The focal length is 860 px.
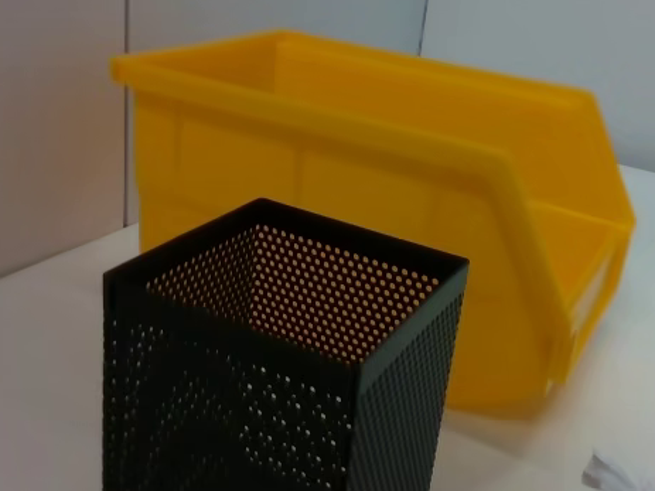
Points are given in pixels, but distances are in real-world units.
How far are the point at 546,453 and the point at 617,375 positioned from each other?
0.09 metres

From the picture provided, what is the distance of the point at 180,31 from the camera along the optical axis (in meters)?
0.51

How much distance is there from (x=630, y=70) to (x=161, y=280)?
631 millimetres

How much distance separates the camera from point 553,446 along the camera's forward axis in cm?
35.6

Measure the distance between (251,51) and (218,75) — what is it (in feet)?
0.10

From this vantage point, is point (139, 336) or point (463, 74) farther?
point (463, 74)

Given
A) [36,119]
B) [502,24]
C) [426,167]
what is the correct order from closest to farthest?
[426,167]
[36,119]
[502,24]

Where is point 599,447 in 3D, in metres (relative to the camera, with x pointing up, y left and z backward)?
(-0.084, -0.113, -0.360)

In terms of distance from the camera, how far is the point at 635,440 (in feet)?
1.20

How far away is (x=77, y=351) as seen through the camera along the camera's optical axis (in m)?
0.39

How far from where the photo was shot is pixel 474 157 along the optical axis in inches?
12.35

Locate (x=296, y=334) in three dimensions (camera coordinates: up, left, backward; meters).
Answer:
(-0.029, 0.010, -0.282)

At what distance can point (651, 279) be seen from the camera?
0.53 meters

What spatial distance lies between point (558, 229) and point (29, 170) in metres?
0.27

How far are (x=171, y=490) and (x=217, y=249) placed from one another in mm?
69

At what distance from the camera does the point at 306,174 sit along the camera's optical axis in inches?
14.14

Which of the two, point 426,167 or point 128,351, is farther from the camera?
point 426,167

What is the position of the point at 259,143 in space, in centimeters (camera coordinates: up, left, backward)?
(4.3, 2.9, -36.4)

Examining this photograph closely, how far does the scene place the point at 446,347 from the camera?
248 mm

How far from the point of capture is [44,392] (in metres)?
0.36

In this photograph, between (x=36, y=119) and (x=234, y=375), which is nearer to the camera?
(x=234, y=375)

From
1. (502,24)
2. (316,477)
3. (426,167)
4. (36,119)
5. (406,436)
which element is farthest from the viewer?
(502,24)

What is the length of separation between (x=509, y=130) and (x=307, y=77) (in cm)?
12.1
